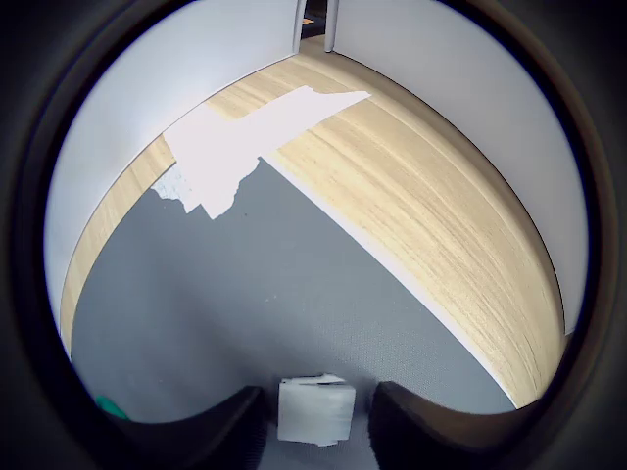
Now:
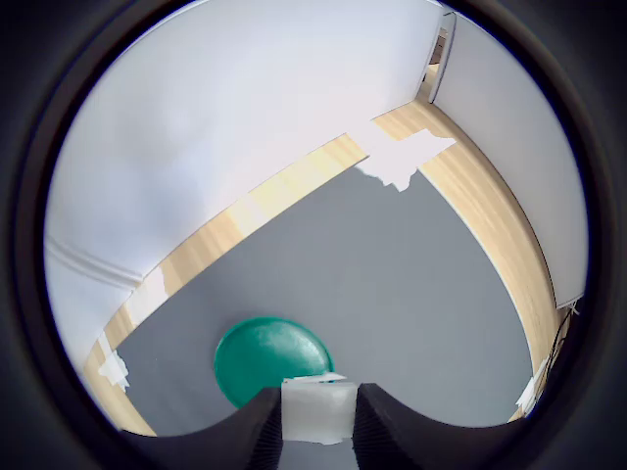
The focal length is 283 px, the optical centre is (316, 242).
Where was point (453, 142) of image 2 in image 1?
[362, 97]
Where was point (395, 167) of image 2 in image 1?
[216, 169]
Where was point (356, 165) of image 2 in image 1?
[154, 185]
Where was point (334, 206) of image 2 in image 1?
[121, 263]
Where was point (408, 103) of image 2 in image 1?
[282, 60]
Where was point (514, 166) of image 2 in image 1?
[497, 122]
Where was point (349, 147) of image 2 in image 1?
[157, 156]
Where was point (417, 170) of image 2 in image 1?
[261, 163]
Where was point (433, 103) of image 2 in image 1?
[332, 51]
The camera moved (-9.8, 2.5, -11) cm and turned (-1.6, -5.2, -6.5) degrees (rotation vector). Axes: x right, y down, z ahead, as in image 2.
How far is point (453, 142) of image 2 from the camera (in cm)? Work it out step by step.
In image 1: (362, 97)
Lens distortion: too large to triangulate
Estimated depth ≈ 23.8 cm
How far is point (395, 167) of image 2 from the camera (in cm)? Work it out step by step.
In image 1: (216, 169)
Lens distortion: too large to triangulate
Estimated depth ≈ 22.4 cm
